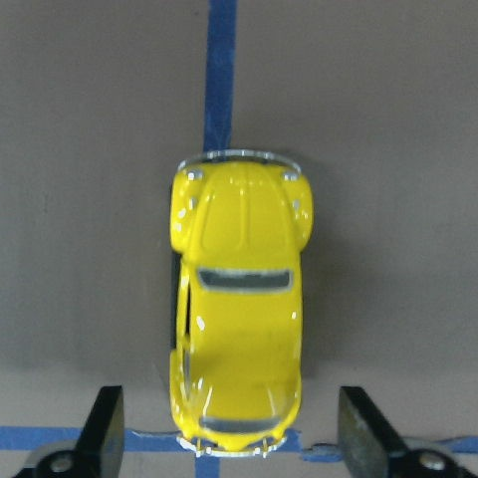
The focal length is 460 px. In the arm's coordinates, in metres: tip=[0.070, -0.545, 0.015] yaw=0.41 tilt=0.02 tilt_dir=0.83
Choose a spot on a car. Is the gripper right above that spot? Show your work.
Car: at (240, 309)
Where the gripper would land: (229, 406)
Error right in the picture ~ 0.002 m
Error up in the picture ~ 0.040 m
Picture right, in the arm's axes = (cos(yaw), sin(yaw)) = (cos(0.41), sin(0.41)) = (0.917, 0.399)
Picture up, in the arm's axes = (-sin(yaw), cos(yaw)) = (-0.399, 0.917)
Move = error right * picture right + error up * picture up = 0.002 * (0.917, 0.399) + 0.040 * (-0.399, 0.917) = (-0.014, 0.037) m
New position = tip + move = (0.070, -0.545) + (-0.014, 0.037) = (0.056, -0.508) m
Distance to move = sqrt((-0.014)**2 + 0.037**2) = 0.040 m
Lined up (within 0.02 m)? 0.040 >= 0.02, so no
